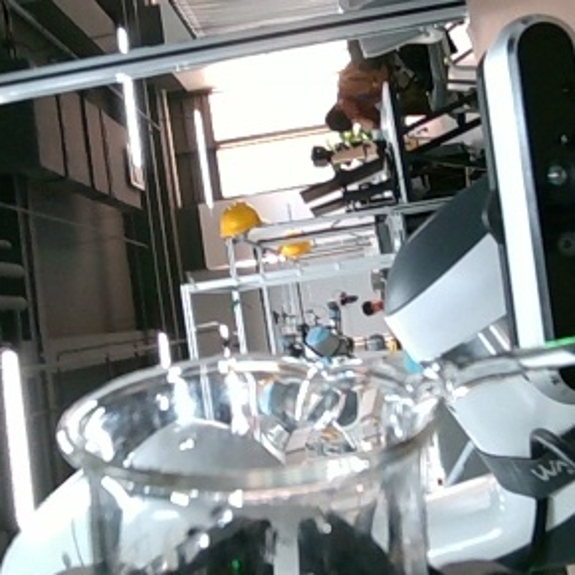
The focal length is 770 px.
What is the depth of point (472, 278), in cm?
27.2
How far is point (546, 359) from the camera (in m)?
0.195
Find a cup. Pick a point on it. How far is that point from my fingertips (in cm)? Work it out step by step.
Where the fingertips would meet: at (293, 512), depth: about 16.4 cm
Cup: at (256, 482), depth: about 9.2 cm
Ahead = object depth - fingertip depth = 9.2 - 16.4 = -7.2 cm
Right of the fingertips: about 0.0 cm
Down from the fingertips: about -3.0 cm
Distance = sqrt(ahead^2 + right^2 + down^2) = sqrt((-7.2)^2 + 0.0^2 + (-3.0)^2) = 7.8 cm
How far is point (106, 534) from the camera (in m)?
0.099
